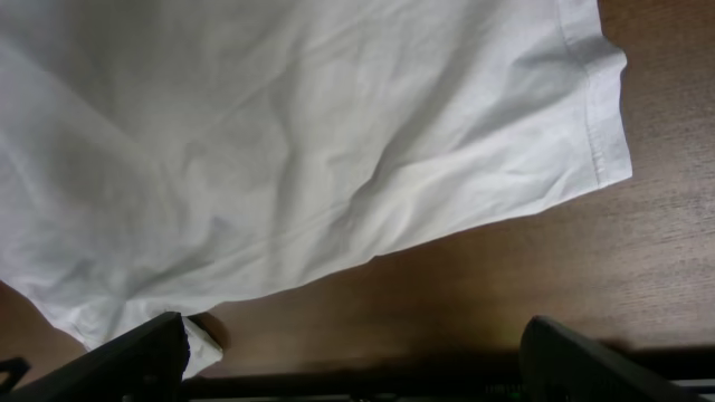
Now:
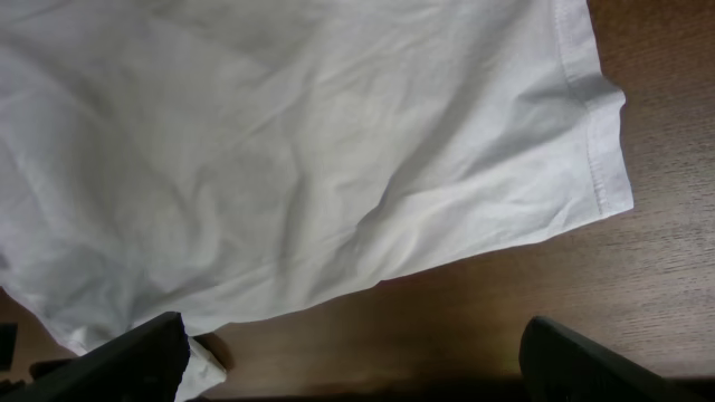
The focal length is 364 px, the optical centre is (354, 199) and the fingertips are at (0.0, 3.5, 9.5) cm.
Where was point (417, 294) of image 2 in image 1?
[411, 269]
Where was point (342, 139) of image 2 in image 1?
[333, 110]
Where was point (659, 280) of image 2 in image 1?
[656, 250]
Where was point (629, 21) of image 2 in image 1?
out of view
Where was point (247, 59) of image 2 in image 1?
[231, 27]
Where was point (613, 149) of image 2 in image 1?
[613, 115]
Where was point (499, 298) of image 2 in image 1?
[494, 272]
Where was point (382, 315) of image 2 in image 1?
[377, 291]
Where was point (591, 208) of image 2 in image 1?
[589, 177]
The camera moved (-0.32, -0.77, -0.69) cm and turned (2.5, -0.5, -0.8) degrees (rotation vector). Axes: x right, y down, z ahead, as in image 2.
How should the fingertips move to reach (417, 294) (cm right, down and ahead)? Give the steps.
Same point in image 1: (411, 269)
Lens distortion: small
With the camera's turn undone = (411, 269) rotated by (-2.5, 0.5, 0.8) degrees = (414, 287)
Parallax in y = 287 - 294 = -7 px, too small to triangulate
Depth by eye ≈ 29.8 cm
Right of the camera = (x - centre x) * depth / focal length = (417 - 354) * 29.8 / 364 = 5.2 cm
Down from the camera = (y - centre y) * depth / focal length = (294 - 199) * 29.8 / 364 = 7.8 cm
Offset = (right, down, depth) - fingertips = (5.2, 7.8, 29.8) - (0.0, 3.5, 9.5) = (5.2, 4.3, 20.3) cm
Would closing now pinch that exact spot? no
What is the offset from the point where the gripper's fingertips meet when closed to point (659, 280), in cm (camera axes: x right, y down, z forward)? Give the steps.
Same point in image 1: (656, 250)
Lens distortion: small
With the camera's turn undone = (656, 250) rotated by (-2.5, 0.5, 0.8) degrees = (663, 271)
Parallax in y = 271 - 280 = -9 px, too small to triangulate
Depth by eye ≈ 24.4 cm
Right of the camera ≈ 20.8 cm
Down from the camera ≈ 5.5 cm
Offset = (right, down, depth) - fingertips = (20.8, 5.5, 24.4) - (0.0, 3.5, 9.5) = (20.8, 2.0, 14.9) cm
Would closing now pinch that exact spot? no
